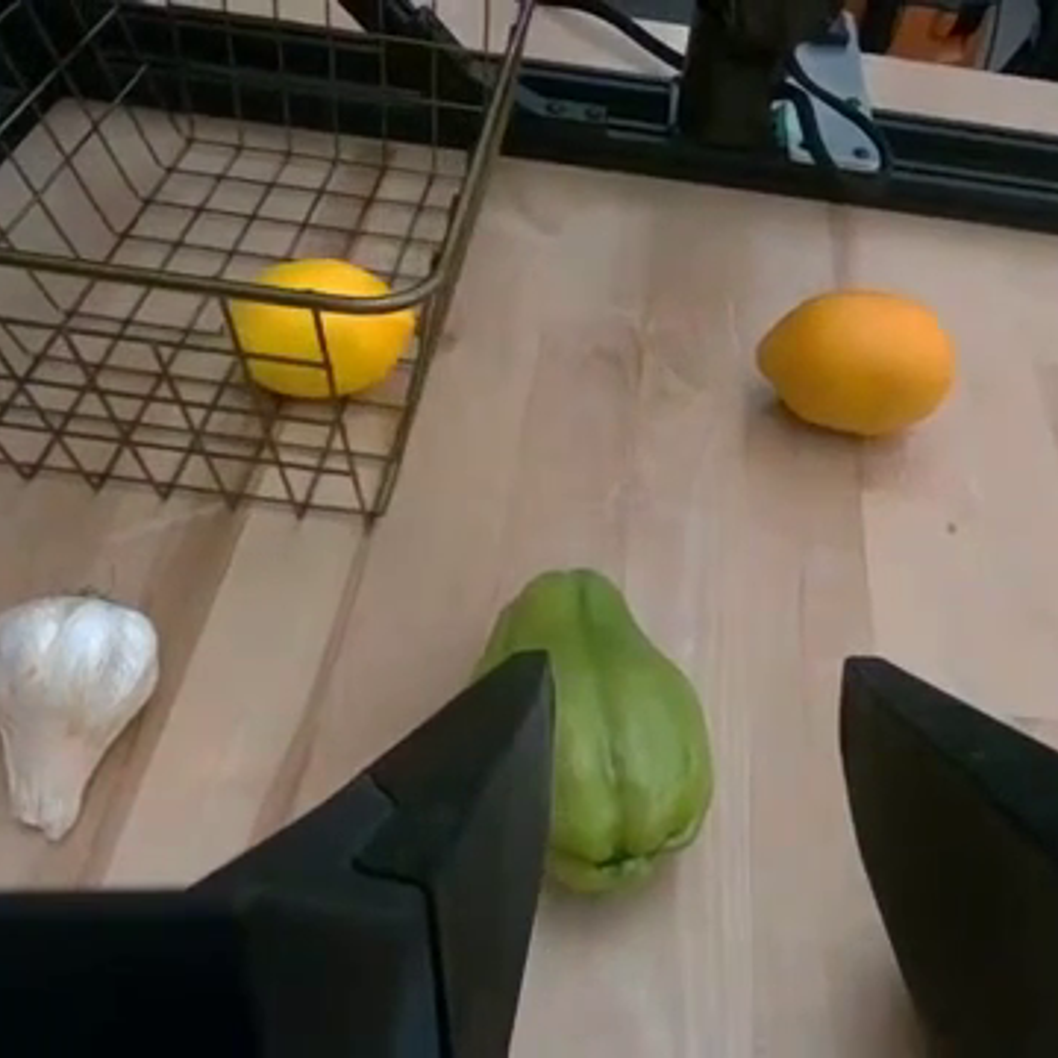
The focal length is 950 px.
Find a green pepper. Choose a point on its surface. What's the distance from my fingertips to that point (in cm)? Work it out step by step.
Where the fingertips would meet: at (709, 695), depth ≈ 10.9 cm
Green pepper: at (603, 727), depth ≈ 25.4 cm
Ahead = object depth - fingertip depth = 25.4 - 10.9 = 14.5 cm
Right of the fingertips ≈ -1.4 cm
Down from the fingertips ≈ 3.3 cm
Distance = sqrt(ahead^2 + right^2 + down^2) = sqrt(14.5^2 + (-1.4)^2 + 3.3^2) = 14.9 cm
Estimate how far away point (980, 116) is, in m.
0.612
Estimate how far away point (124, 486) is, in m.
0.358
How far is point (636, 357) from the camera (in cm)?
43.4
